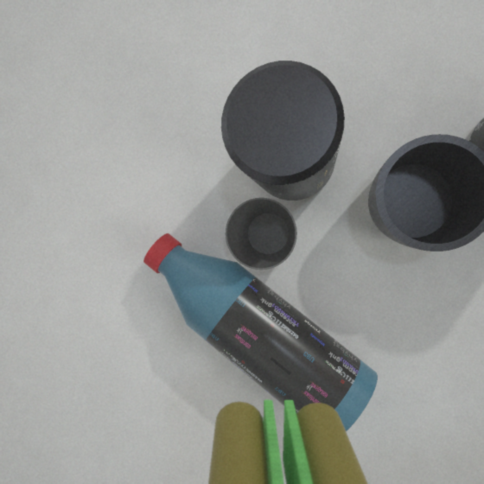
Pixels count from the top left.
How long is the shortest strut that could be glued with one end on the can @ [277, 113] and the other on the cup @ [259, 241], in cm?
0.4
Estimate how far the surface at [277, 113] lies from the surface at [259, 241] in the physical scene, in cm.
14.1
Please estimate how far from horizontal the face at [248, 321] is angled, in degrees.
16
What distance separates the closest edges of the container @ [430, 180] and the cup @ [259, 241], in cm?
5.3
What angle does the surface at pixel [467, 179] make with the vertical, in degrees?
3
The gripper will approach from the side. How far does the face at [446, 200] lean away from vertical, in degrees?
90
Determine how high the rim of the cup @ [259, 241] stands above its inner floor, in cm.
4.6
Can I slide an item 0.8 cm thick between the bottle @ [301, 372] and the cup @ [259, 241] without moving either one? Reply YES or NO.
NO.
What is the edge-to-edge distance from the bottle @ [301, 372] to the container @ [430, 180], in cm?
8.2
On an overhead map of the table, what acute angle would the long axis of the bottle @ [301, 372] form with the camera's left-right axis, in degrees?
37
